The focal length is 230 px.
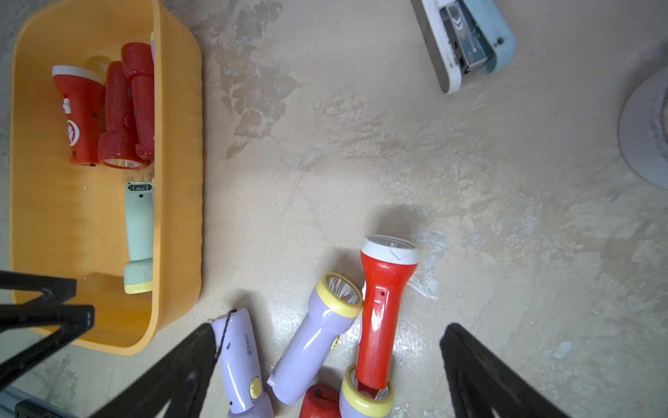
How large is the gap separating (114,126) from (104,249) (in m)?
0.178

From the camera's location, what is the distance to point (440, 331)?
21.4 cm

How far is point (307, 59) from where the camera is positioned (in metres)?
0.254

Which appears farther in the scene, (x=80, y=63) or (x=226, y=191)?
(x=80, y=63)

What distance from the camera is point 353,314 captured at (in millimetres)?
202

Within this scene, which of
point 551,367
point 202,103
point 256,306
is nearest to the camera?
point 551,367

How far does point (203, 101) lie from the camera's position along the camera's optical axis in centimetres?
29.4

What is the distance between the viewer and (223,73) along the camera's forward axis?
0.285m

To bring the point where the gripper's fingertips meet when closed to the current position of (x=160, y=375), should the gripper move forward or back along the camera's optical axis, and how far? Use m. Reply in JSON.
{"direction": "back", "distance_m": 0.027}

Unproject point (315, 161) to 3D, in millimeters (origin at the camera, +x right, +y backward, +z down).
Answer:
(-16, -251, -45)

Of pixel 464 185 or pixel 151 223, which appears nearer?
pixel 464 185

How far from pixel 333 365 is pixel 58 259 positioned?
39.1 centimetres

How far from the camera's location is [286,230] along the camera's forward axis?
260 mm

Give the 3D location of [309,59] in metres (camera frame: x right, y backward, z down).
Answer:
(-0.022, -0.253, -0.148)

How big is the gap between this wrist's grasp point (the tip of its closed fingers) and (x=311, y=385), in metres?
0.205

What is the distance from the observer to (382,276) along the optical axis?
0.609 ft

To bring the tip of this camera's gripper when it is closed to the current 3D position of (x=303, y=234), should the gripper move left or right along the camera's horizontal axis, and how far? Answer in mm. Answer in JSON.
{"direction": "left", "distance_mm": 29}

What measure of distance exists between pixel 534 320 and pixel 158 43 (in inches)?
15.92

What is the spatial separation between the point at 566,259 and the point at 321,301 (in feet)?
0.662

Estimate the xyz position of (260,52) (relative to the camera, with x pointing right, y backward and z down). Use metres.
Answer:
(-0.080, -0.270, -0.166)

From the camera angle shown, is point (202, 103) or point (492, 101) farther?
point (202, 103)

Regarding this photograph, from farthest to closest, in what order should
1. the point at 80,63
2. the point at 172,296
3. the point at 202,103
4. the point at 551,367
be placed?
the point at 80,63, the point at 202,103, the point at 172,296, the point at 551,367

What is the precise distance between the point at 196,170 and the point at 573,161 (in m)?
0.359

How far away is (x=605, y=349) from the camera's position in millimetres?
180

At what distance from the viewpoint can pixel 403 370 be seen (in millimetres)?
224

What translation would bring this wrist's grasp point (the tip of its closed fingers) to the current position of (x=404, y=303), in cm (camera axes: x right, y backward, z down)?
(7.0, -12.9, 3.5)

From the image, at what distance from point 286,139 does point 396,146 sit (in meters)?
0.118
